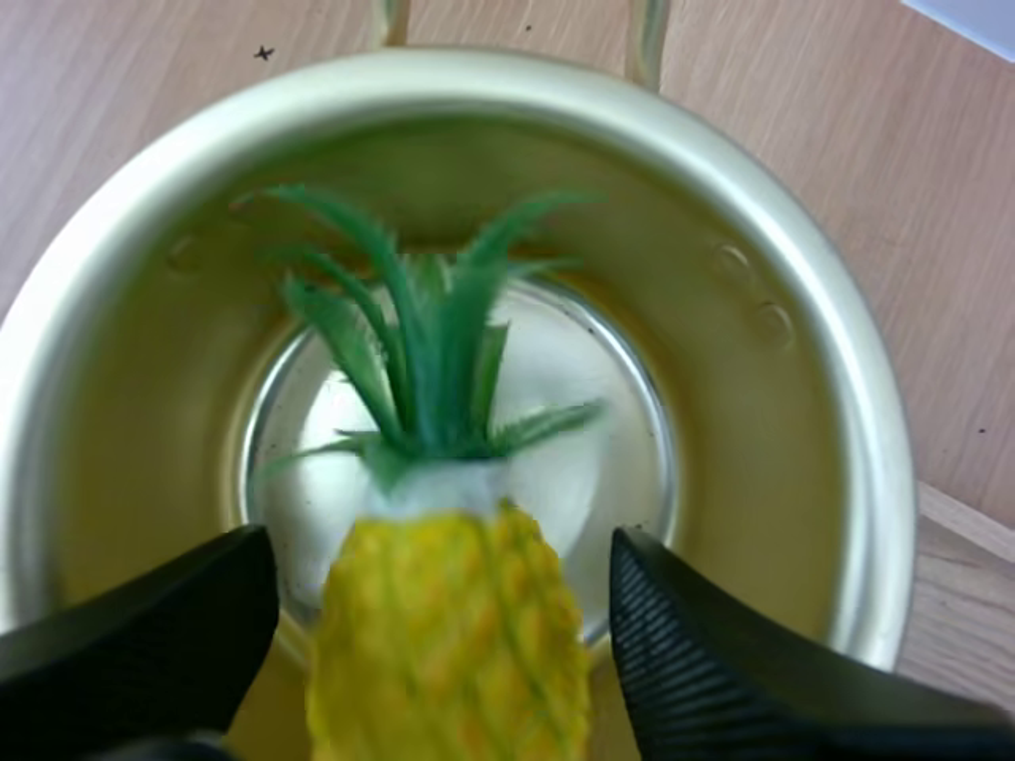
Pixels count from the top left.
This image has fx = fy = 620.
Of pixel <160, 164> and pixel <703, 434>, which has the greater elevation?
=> pixel <160, 164>
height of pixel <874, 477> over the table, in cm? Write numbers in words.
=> seven centimetres
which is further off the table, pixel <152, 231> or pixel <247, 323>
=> pixel <152, 231>
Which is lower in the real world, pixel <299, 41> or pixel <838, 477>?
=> pixel <299, 41>
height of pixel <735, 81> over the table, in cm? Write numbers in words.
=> zero centimetres
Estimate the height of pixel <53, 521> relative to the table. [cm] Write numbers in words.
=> six centimetres
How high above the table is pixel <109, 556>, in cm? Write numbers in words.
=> five centimetres
